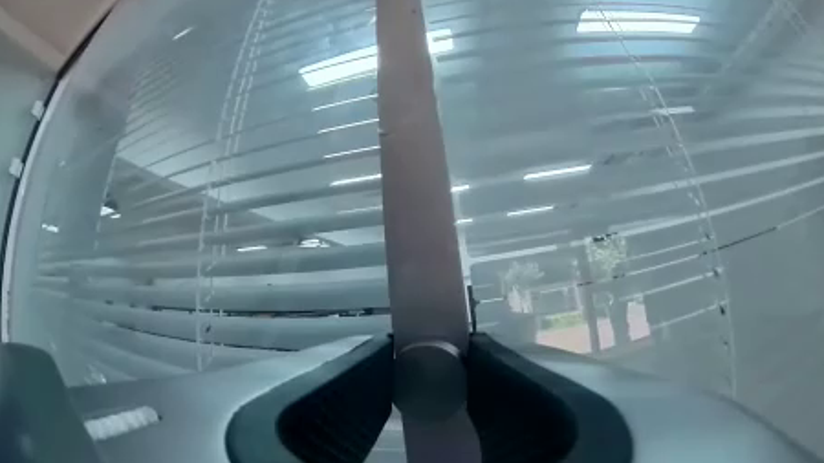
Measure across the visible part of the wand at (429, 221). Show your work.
True size ≈ 3.0 cm
Opposite edges: (384, 225), (455, 219)
Size in the image = √((455 - 384)² + (225 - 219)²) = 71 px
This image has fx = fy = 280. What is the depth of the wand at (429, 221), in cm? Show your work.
Depth = focal length · true size / size in the image = 280 · 3.0 / 71 = 11.8 cm
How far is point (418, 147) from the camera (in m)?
0.121
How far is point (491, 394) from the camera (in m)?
0.078
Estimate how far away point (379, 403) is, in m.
0.084
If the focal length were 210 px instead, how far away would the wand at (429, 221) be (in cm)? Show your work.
Depth = focal length · true size / size in the image = 210 · 3.0 / 71 = 8.9 cm
